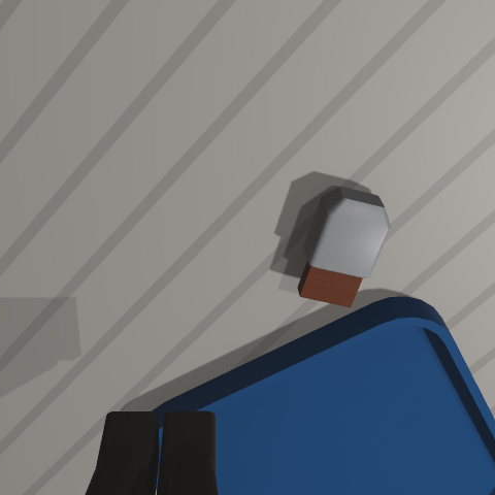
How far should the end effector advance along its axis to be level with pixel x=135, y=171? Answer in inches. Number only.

5.4

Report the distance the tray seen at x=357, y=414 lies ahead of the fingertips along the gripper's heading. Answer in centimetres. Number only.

14.0

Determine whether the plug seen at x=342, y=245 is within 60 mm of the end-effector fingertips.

No

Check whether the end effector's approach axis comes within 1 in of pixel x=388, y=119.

No

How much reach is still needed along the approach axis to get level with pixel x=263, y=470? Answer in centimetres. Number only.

13.9

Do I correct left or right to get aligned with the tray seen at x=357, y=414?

right

